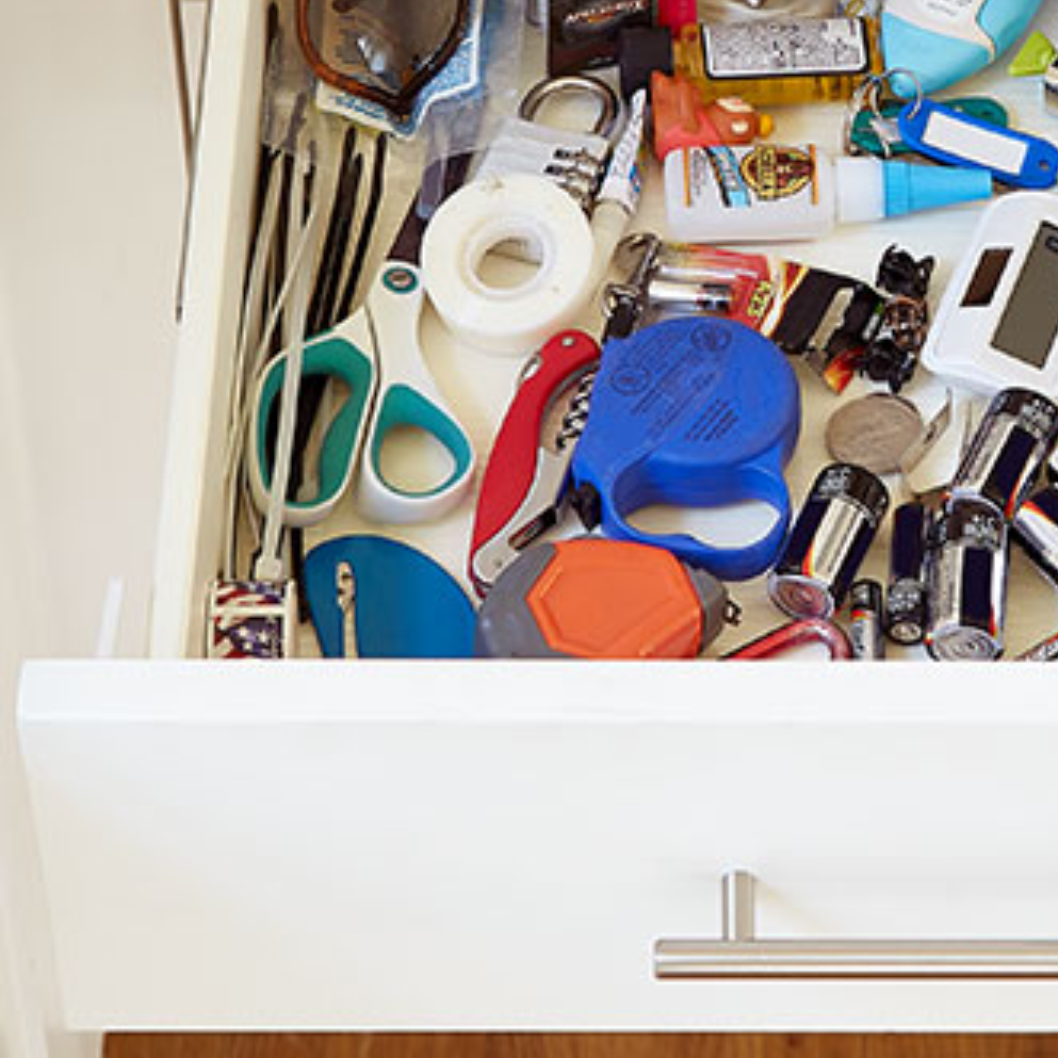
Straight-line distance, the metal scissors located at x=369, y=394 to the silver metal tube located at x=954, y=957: 30 centimetres.
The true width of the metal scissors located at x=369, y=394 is 8 centimetres.
